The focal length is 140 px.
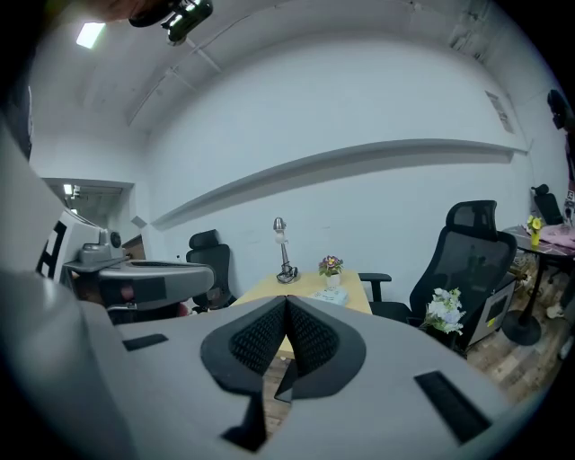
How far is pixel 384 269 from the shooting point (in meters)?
0.889

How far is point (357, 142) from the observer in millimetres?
740

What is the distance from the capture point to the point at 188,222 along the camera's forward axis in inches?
54.33

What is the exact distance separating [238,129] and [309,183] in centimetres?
75.2

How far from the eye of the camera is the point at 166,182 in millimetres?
1240

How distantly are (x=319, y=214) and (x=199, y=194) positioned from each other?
107.7 centimetres

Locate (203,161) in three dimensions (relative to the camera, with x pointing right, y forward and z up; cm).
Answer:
(-77.5, 105.8, 62.7)

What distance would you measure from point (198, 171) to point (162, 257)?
5.237 ft

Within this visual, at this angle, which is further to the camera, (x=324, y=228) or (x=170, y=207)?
(x=170, y=207)

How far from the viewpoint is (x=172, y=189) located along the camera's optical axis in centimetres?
120.8

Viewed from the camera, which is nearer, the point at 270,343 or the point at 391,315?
the point at 270,343

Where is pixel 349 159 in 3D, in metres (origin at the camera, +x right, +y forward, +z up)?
(0.467, 0.895, 0.520)

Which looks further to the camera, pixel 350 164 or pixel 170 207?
pixel 170 207

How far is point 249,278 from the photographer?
1209 millimetres

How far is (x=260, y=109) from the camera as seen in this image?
88.2 cm

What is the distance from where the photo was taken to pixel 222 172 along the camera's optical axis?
1.010 meters

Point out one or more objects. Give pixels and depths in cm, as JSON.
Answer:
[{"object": "pouch", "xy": [331, 296], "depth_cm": 46.0}]

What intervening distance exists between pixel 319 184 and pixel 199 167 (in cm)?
108.9
